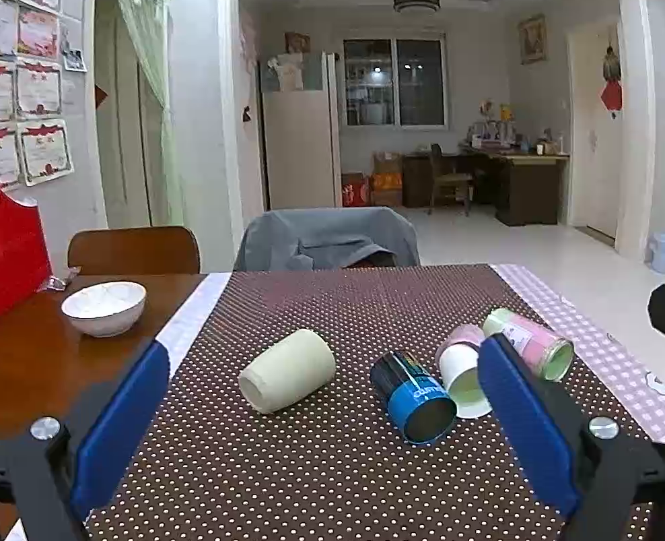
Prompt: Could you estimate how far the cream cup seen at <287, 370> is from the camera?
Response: 19.1 inches.

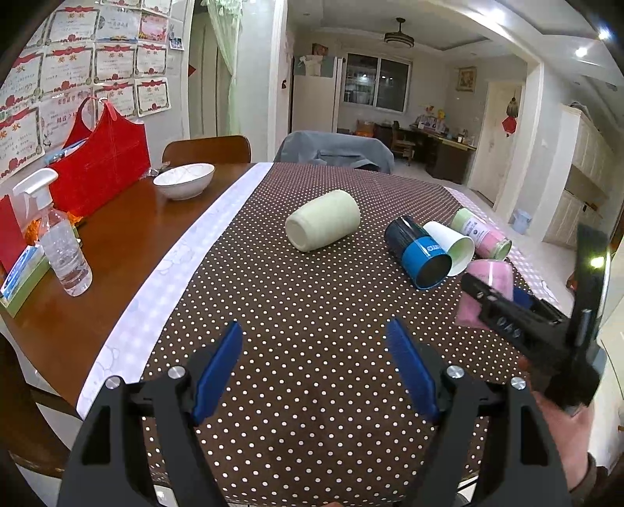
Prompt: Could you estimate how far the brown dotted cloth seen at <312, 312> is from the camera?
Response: 11.1 inches.

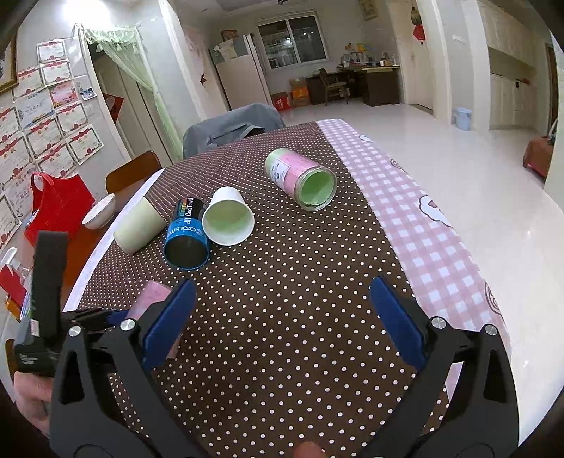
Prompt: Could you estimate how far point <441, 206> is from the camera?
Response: 47.3 inches.

